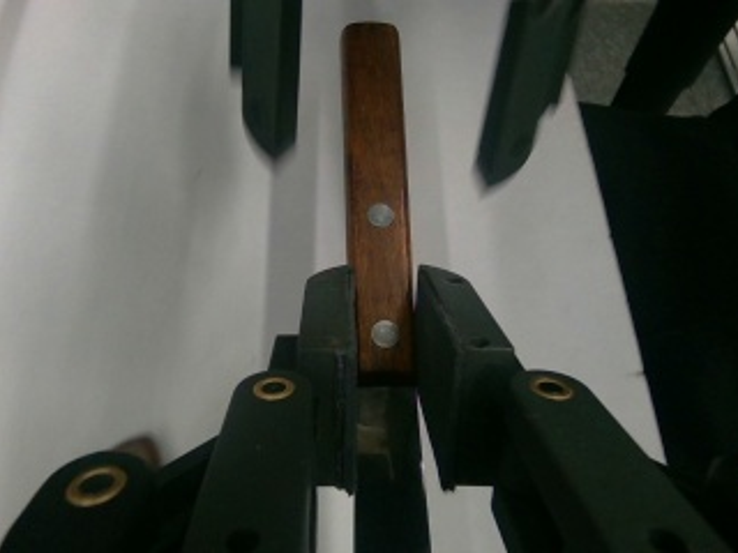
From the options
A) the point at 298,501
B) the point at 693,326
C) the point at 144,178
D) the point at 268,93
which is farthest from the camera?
the point at 693,326

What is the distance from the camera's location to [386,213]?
0.319 ft

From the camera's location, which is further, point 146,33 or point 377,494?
point 146,33

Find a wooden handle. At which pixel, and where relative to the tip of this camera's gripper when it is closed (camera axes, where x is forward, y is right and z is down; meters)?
(374, 194), offset (-0.015, -0.002, -0.022)

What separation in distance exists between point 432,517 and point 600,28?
1.096 metres

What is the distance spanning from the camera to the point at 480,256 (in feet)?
0.599

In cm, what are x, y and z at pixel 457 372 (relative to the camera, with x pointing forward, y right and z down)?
(7.5, 1.3, 1.4)

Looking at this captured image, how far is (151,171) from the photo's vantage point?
0.588 ft

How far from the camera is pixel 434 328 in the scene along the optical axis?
8.5 cm

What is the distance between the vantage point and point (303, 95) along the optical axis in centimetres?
20.0

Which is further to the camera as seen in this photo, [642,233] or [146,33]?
[642,233]

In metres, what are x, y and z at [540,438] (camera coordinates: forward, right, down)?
(0.062, 0.021, 0.020)

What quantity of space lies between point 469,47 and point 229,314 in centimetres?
15.5

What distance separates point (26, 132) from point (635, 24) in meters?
1.143

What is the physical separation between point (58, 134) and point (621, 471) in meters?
0.205

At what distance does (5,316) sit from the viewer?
154 millimetres

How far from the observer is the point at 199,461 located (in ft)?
0.219

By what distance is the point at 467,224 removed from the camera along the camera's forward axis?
0.187m
